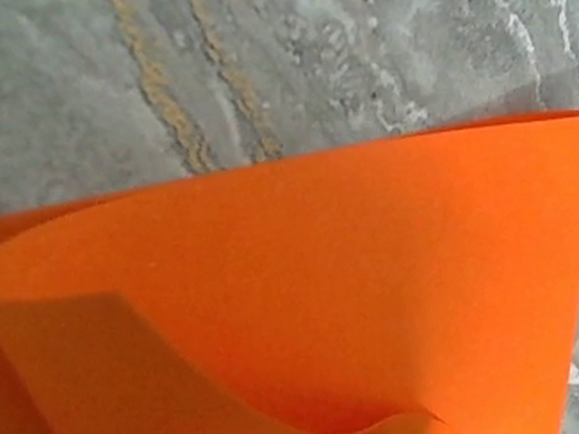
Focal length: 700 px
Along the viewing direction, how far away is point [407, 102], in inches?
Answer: Approx. 3.0 in
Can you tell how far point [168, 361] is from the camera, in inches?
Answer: Approx. 2.7 in
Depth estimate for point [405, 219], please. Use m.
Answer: Approx. 0.080 m
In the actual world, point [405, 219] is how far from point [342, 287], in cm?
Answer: Approx. 1.1 cm
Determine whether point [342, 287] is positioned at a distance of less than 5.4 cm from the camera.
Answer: Nope
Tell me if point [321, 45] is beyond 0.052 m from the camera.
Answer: Yep
